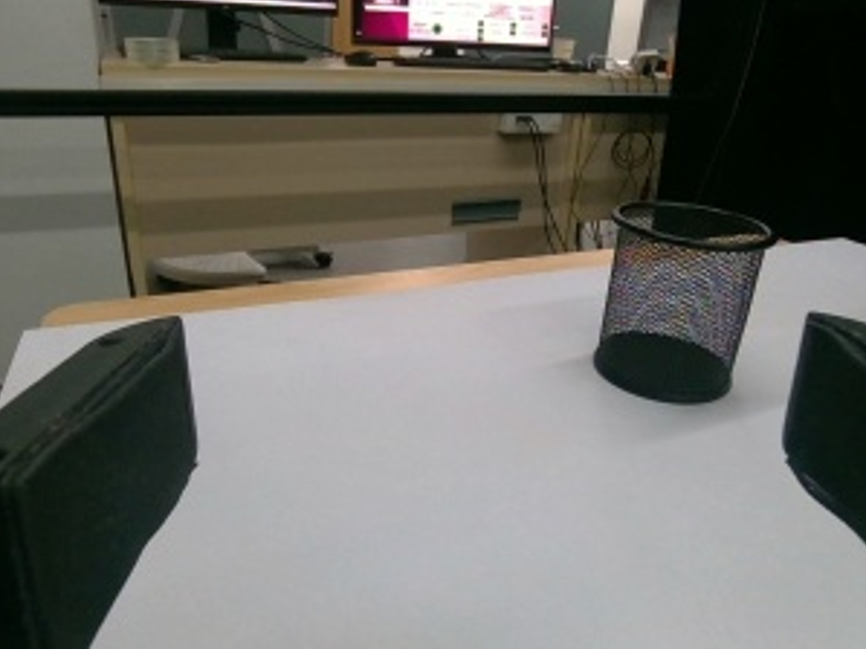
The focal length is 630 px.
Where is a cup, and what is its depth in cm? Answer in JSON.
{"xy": [690, 247], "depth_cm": 32.4}
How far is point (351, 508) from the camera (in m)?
0.27
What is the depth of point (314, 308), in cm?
46.6
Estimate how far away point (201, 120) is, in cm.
135.2
